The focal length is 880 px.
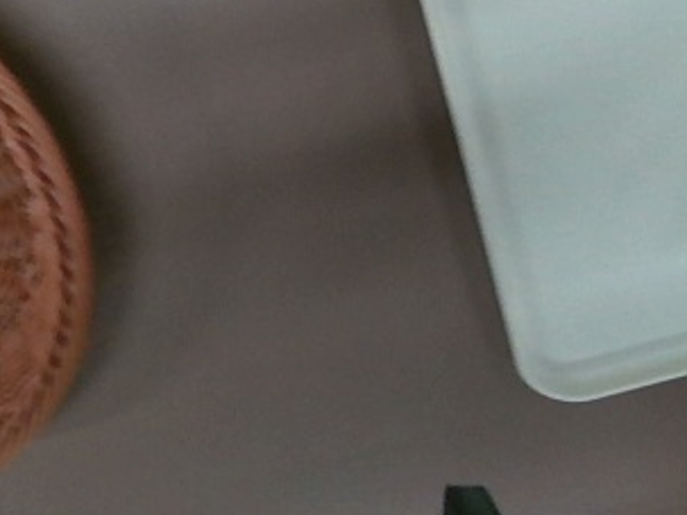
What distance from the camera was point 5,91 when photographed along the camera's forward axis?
34.1 cm

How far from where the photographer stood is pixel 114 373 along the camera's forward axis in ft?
1.541

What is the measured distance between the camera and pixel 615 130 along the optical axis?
0.424m

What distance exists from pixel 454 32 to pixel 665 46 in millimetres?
96

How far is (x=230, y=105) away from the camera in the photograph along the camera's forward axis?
410 mm

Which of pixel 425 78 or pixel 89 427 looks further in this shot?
pixel 89 427

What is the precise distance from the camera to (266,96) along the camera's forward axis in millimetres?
409

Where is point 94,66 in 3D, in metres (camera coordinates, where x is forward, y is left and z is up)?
(0.398, 0.116, 0.089)

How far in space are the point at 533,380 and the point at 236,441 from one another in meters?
0.164

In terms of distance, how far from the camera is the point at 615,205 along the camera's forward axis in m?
0.441

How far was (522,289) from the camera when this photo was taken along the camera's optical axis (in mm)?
457

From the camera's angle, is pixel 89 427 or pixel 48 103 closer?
pixel 48 103

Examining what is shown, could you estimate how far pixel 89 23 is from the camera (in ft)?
1.276

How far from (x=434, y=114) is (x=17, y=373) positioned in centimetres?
24.0

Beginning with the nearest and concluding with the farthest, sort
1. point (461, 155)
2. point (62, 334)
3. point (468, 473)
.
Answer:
1. point (62, 334)
2. point (461, 155)
3. point (468, 473)

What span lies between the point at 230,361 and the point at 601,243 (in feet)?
0.654

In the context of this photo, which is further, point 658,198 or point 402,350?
point 402,350

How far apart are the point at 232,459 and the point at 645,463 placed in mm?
229

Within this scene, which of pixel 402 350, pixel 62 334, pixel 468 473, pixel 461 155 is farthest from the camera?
pixel 468 473

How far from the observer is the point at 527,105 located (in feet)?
1.366

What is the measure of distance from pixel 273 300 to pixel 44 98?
0.153m

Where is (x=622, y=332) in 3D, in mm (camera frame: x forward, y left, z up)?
(472, -143, -38)

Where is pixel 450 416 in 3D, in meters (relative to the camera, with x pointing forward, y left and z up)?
(0.492, -0.057, -0.086)
